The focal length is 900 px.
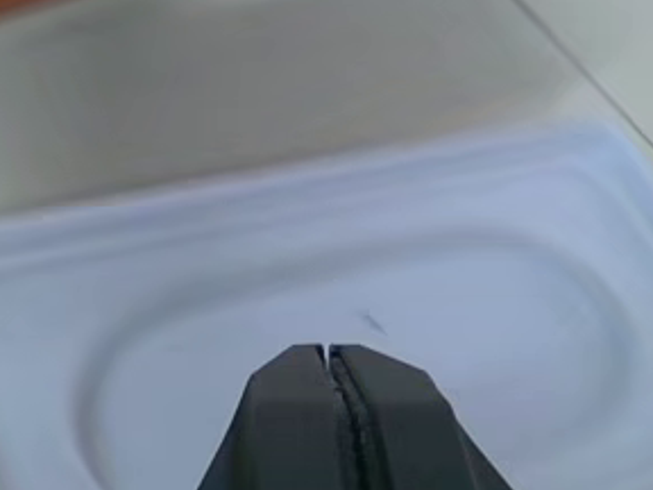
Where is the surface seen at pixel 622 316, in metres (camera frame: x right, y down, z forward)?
(0.072, 0.018, 0.225)

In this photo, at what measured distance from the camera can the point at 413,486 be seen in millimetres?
67

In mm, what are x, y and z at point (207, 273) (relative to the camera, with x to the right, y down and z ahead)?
(-26, 6, 195)

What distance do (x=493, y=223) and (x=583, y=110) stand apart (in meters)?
0.058

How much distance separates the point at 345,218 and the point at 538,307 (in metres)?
0.051

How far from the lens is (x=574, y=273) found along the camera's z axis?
0.230m

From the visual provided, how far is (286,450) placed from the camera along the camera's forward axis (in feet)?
0.230

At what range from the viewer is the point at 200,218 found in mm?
203

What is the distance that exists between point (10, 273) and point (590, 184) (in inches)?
6.09

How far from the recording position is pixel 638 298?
9.04 inches

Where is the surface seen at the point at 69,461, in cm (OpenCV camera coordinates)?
(-4.7, 3.9, 15.7)

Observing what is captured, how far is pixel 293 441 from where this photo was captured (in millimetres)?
71

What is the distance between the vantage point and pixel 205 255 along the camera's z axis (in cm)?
19.7

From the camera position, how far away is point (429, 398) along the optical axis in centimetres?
7.8

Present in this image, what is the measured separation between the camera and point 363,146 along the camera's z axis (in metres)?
0.235
